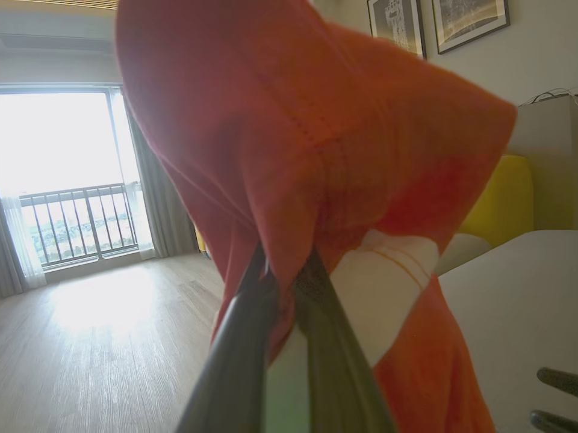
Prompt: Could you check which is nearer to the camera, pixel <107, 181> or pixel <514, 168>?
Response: It looks like pixel <514, 168> is nearer.

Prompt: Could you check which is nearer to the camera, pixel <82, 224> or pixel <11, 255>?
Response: It looks like pixel <11, 255> is nearer.

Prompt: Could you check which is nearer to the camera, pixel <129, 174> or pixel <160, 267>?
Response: It looks like pixel <160, 267> is nearer.

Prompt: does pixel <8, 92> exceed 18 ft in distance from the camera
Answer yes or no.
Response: No

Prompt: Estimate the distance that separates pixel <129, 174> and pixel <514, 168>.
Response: Roughly 12.2 ft.

